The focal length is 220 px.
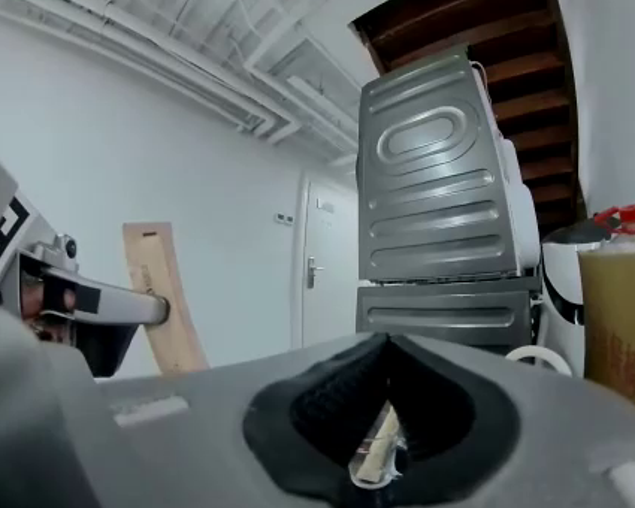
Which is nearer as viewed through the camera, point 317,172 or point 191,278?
point 191,278

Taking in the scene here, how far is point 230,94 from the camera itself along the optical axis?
158.3 cm

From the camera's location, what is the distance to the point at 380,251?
680 millimetres

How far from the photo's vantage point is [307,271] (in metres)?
2.481

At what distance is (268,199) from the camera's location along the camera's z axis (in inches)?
87.78

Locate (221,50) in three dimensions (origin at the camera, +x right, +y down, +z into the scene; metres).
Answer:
(-0.911, -1.589, 1.444)

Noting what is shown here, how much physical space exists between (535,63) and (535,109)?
0.324 meters

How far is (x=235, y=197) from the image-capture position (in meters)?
2.009

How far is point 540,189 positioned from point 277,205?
2537mm

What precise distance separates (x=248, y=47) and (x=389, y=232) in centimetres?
191.5

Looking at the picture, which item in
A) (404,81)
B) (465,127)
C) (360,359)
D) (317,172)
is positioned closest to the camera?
(360,359)

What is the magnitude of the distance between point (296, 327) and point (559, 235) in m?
2.309

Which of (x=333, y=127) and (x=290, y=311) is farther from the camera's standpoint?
(x=290, y=311)

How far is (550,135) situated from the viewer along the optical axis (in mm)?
918

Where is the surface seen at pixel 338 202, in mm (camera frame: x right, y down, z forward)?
(255, -666, 2880)

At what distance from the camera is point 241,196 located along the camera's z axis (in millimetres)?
2043

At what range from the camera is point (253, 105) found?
1716 millimetres

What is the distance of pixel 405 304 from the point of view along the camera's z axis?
603 mm

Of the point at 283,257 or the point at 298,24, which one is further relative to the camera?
the point at 283,257

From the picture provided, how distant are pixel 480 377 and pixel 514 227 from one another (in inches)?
21.75

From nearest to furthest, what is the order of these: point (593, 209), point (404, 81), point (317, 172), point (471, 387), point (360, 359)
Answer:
point (471, 387) → point (360, 359) → point (404, 81) → point (593, 209) → point (317, 172)

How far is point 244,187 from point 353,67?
1.378m

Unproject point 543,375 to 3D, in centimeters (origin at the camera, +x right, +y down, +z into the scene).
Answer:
(7.2, 4.6, 4.9)
